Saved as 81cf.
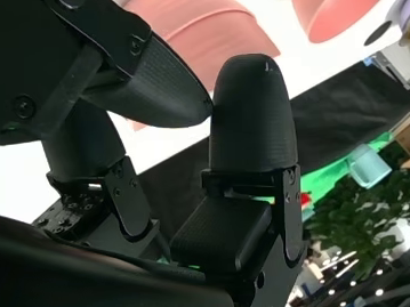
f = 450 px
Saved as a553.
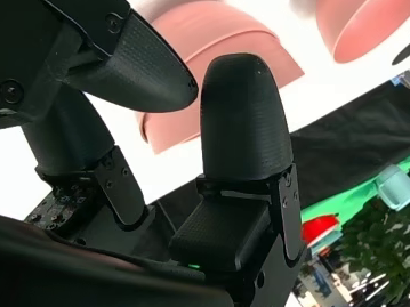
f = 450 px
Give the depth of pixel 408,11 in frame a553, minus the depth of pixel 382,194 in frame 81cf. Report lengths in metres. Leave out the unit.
-3.401
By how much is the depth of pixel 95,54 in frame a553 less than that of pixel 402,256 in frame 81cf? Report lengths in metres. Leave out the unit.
4.323
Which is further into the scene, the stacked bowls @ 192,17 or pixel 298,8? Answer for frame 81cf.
pixel 298,8
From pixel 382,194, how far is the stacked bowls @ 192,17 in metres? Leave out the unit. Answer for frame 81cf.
3.872
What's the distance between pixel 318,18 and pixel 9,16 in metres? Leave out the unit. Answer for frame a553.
0.358
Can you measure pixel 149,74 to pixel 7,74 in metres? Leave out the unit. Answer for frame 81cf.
0.031
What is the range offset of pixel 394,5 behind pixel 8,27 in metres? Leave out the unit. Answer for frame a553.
0.344
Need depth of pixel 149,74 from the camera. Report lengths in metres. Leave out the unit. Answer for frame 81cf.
0.095
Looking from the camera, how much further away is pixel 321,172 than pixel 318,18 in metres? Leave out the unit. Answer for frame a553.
0.539
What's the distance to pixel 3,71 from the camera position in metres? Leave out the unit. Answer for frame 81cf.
0.070
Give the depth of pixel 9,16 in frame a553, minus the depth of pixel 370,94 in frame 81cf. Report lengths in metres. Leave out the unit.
-0.968
